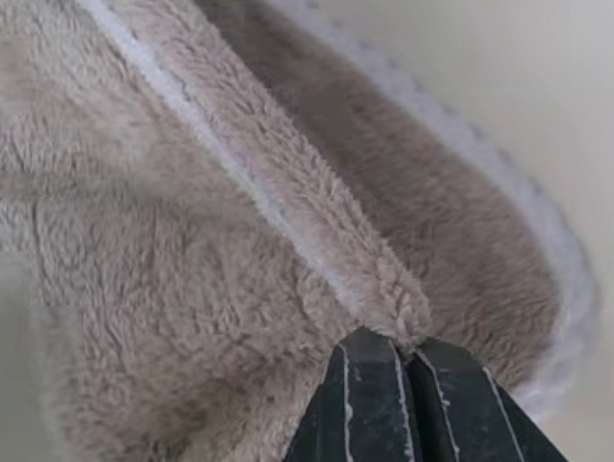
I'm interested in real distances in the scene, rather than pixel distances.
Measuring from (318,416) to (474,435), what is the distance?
0.017m

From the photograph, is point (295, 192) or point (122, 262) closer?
point (295, 192)

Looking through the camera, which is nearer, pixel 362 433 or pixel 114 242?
pixel 362 433

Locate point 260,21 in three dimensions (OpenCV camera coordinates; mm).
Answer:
(-11, -49, 163)

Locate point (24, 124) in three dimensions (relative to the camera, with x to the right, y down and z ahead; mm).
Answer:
(-63, -23, 155)

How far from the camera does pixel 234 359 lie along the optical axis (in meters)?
0.119

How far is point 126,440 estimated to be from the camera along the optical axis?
12.2cm

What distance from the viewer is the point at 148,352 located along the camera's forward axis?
4.89 inches

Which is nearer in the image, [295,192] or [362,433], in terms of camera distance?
[362,433]

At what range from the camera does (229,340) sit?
0.392 feet

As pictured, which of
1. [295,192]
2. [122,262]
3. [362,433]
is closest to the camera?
[362,433]

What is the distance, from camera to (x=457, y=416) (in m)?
0.068

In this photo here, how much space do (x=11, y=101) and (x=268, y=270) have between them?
7.9cm

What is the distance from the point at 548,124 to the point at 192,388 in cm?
9.6

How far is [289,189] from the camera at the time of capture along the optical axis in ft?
0.336

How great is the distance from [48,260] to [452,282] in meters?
0.083

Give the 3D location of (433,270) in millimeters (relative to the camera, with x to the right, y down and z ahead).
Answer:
(23, 7, 123)

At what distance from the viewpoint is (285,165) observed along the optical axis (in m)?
0.105

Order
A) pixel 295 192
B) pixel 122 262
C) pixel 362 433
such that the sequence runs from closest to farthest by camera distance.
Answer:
pixel 362 433, pixel 295 192, pixel 122 262

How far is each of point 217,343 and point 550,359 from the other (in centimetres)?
6.0

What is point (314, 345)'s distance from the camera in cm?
11.5

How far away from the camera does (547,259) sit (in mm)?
124
